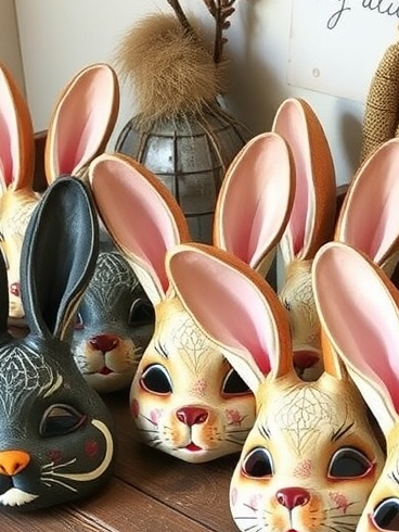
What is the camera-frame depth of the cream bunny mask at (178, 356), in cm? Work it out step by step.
Edge pixels: (132, 159), (172, 456)
Real size parallel to the image plane ~ 21.3 cm
Apparent size = sqrt((172 - 132)**2 + (456 - 159)**2) = 300 px
Focal length ~ 1010 px
Distance from the camera = focal length * real size / apparent size = 1010 * 21.3 / 300 = 71.7 cm
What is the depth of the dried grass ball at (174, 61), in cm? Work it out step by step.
Edge pixels: (165, 13), (166, 119)
Real size parallel to the image plane ~ 9.1 cm
Apparent size = sqrt((166 - 165)**2 + (119 - 13)**2) = 106 px
Distance from the camera = focal length * real size / apparent size = 1010 * 9.1 / 106 = 86.7 cm
